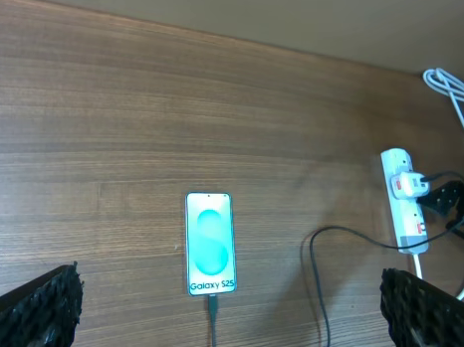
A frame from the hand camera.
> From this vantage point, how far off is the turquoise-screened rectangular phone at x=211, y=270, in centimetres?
Approx. 46.2 centimetres.
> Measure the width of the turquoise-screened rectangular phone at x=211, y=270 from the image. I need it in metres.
Approx. 0.070 metres.
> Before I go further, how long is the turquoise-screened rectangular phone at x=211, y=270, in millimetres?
Approx. 144 millimetres.
